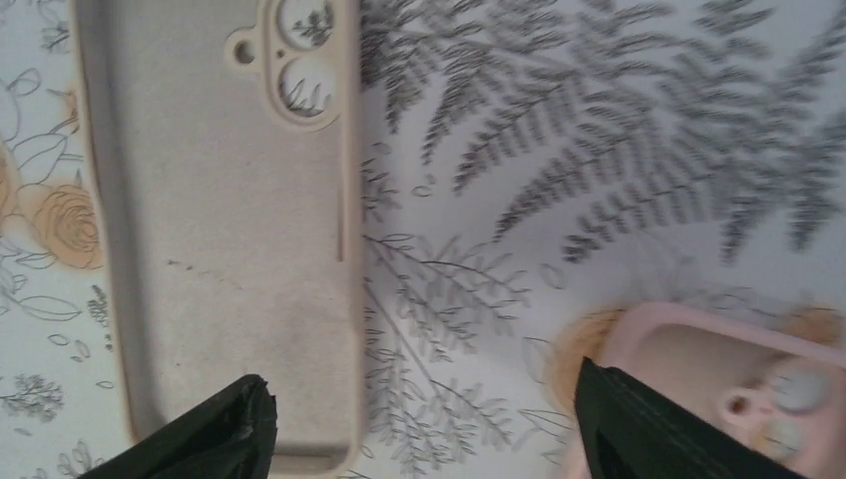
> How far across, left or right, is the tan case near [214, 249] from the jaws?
2.7 inches left
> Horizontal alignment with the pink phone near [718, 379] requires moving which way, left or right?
right
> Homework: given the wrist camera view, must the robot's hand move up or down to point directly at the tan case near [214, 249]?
up
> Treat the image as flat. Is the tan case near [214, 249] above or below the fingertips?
above
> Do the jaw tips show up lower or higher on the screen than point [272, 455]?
higher
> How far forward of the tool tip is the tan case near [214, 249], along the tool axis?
1.8 inches
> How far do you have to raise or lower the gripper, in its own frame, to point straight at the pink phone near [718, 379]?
0.8 inches down
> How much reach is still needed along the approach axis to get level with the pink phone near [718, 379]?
1.1 inches
